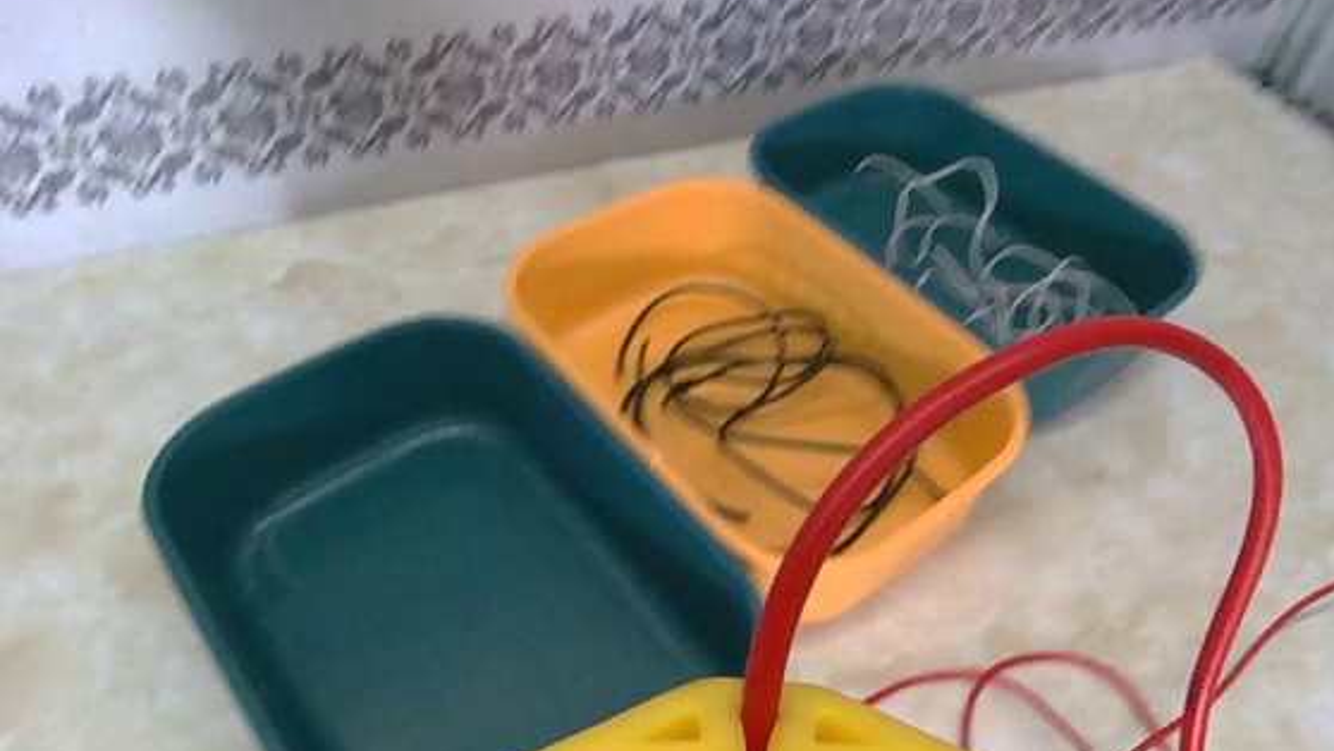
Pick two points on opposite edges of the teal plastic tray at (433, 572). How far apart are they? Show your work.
Physical size ≈ 16.2 cm
Opposite edges: (223, 669), (636, 458)
Size in pixels = sqrt((636 - 223)^2 + (669 - 458)^2) = 464 px
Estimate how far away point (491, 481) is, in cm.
44.8
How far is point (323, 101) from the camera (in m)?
0.540
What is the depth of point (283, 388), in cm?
40.5
